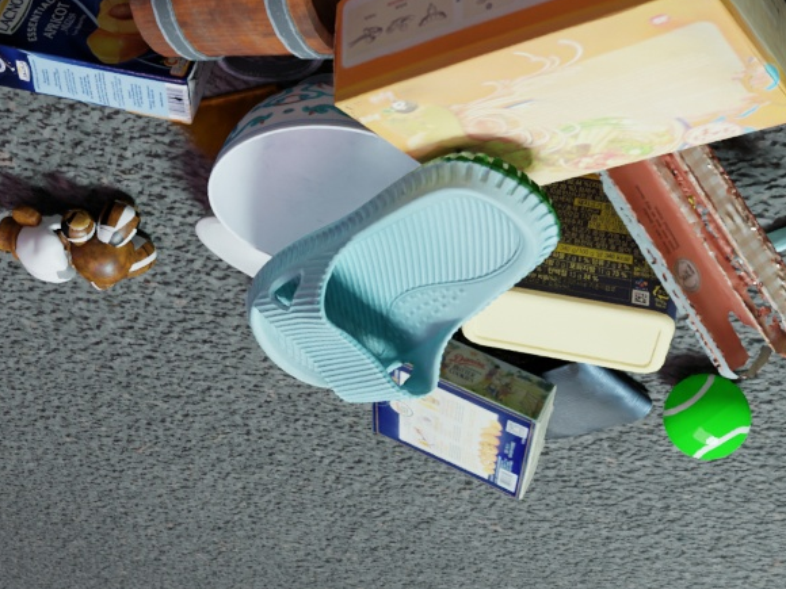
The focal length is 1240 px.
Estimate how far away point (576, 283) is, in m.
0.751
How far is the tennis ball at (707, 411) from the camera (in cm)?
94.9
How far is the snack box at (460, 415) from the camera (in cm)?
102.0
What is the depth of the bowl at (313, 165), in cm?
75.3
